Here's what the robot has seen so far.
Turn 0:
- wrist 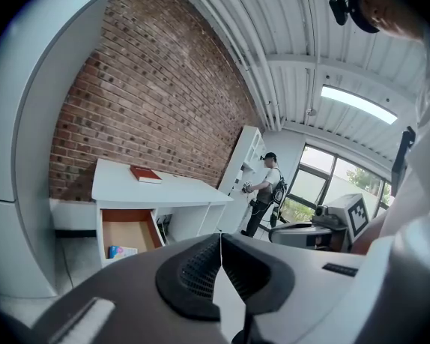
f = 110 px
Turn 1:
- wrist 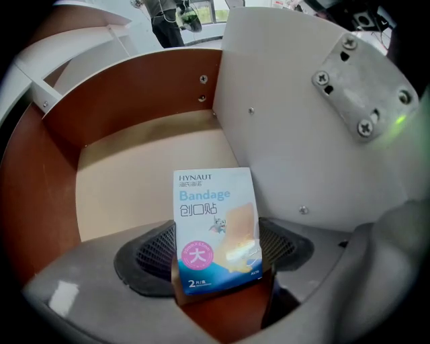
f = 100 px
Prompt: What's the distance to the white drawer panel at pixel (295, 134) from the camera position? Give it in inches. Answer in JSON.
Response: {"answer_in": 2.1}

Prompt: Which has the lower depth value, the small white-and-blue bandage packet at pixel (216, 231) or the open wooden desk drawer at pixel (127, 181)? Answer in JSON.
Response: {"answer": "small white-and-blue bandage packet"}

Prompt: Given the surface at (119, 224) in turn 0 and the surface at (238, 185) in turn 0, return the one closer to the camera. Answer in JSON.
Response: {"answer": "surface at (119, 224) in turn 0"}

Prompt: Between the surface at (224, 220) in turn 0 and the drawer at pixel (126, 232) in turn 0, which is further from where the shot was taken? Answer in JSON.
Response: {"answer": "surface at (224, 220) in turn 0"}

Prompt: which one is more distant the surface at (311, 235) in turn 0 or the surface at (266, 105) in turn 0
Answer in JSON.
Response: {"answer": "surface at (266, 105) in turn 0"}

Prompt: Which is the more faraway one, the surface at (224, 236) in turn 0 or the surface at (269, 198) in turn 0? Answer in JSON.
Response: {"answer": "surface at (269, 198) in turn 0"}

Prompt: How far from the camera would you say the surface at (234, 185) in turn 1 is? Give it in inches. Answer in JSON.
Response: {"answer_in": 3.9}

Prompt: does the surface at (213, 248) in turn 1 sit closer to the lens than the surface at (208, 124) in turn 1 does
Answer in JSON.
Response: {"answer": true}

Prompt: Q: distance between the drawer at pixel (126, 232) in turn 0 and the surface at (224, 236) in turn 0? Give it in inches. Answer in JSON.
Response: {"answer_in": 27.8}

